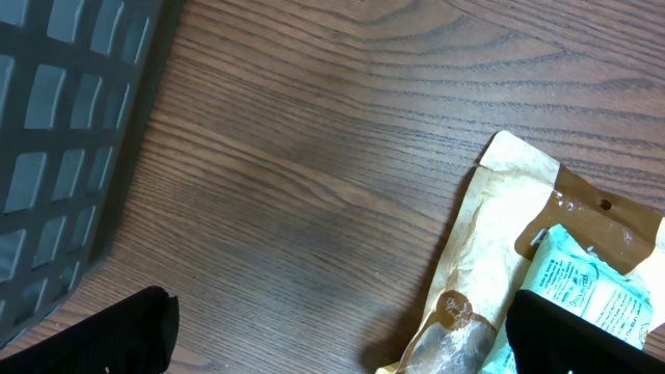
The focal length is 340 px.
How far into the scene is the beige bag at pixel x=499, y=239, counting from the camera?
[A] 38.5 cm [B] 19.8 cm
B
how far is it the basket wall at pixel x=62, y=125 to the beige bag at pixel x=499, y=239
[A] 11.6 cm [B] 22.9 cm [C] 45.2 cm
B
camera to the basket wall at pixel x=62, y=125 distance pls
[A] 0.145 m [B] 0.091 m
A
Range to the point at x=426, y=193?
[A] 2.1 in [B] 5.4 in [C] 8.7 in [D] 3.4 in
C
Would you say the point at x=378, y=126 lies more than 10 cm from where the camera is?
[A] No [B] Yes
B
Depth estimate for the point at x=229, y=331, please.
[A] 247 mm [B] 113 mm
A
